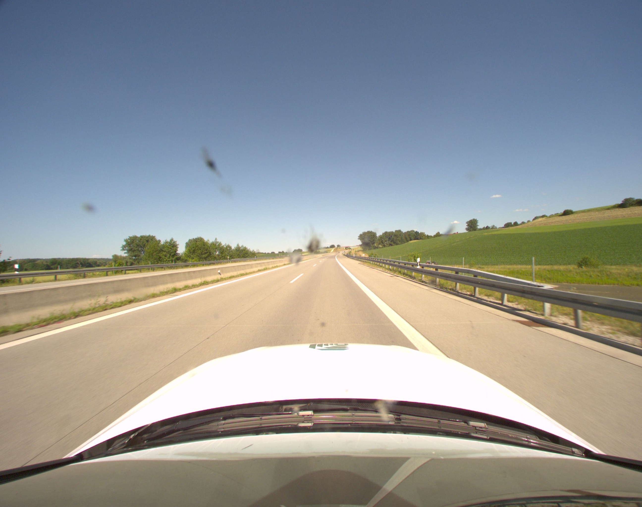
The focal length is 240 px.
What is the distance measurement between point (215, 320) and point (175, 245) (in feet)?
128

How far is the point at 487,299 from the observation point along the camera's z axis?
7.55 m

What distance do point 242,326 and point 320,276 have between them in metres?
11.2

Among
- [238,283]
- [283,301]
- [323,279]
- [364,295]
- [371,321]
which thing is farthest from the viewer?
[323,279]

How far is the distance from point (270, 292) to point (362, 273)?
33.8 ft

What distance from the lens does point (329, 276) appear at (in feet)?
53.8

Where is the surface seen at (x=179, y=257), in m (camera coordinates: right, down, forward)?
(-23.60, 0.89, 38.93)

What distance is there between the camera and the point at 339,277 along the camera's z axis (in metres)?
15.4

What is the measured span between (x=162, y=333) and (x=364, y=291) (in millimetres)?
6933

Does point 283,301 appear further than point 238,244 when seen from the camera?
No

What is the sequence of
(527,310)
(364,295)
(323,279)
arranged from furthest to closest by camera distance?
1. (323,279)
2. (364,295)
3. (527,310)

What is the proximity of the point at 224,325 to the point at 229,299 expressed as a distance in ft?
10.7

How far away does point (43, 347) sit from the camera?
4.04m

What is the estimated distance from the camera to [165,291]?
9864 mm

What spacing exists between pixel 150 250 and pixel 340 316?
4081 cm

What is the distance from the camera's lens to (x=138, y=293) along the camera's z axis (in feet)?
28.2

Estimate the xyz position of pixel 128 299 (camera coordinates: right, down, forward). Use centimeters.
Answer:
(-655, 157, 798)

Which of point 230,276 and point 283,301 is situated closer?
point 283,301

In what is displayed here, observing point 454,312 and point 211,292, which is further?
point 211,292

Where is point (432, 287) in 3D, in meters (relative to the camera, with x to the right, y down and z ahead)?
(4.79, 1.56, 10.75)

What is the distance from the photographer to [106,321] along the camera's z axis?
5707 mm

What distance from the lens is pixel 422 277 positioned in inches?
535

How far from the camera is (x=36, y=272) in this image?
52.5 feet
